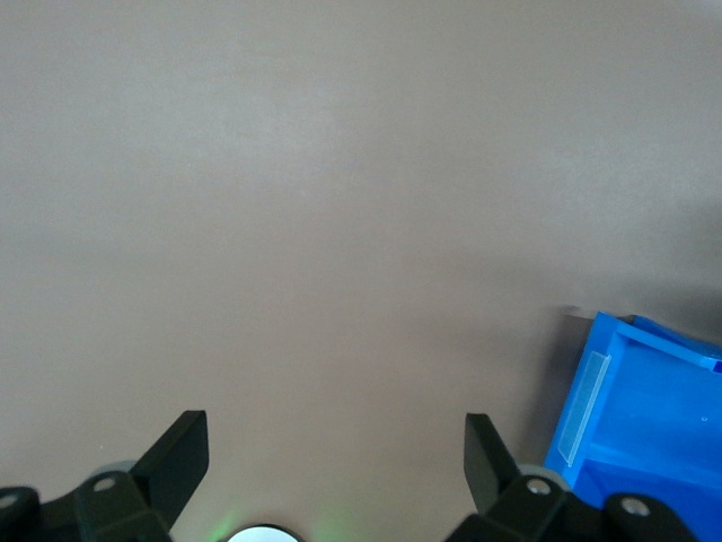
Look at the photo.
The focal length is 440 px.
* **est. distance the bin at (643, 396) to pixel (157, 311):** 69.6 centimetres
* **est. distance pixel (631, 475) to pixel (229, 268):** 63.6 centimetres
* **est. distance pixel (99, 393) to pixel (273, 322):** 30.1 centimetres
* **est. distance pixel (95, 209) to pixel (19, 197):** 11.2 centimetres
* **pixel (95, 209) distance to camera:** 60.8 centimetres
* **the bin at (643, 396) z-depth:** 59.9 centimetres
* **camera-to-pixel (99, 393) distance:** 66.2 centimetres
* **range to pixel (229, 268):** 61.0 centimetres
